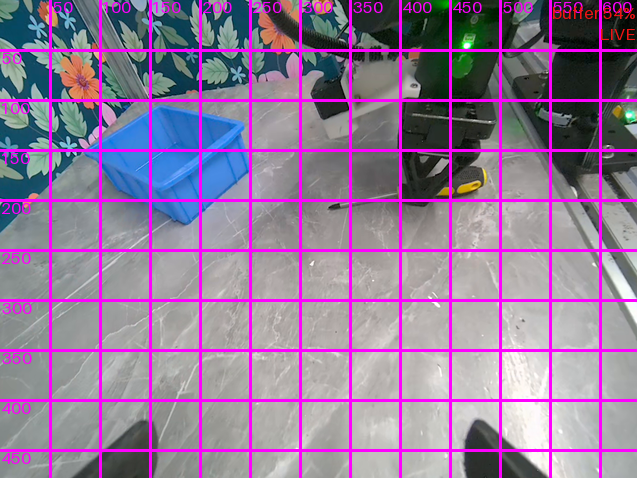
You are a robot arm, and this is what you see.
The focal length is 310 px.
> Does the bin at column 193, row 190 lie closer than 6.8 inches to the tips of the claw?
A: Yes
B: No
B
